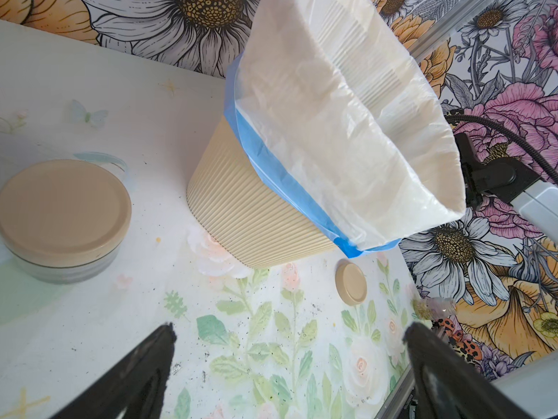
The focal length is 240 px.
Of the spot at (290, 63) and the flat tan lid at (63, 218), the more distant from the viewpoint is the flat tan lid at (63, 218).
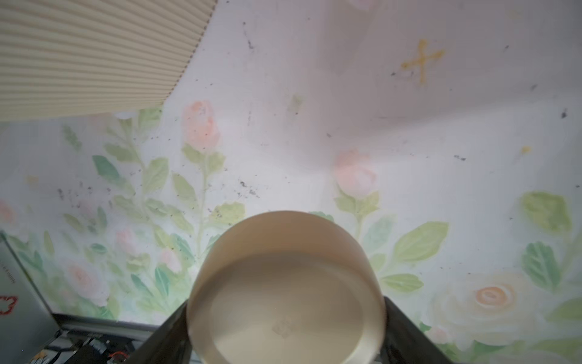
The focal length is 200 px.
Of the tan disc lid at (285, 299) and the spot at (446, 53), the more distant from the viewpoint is the spot at (446, 53).
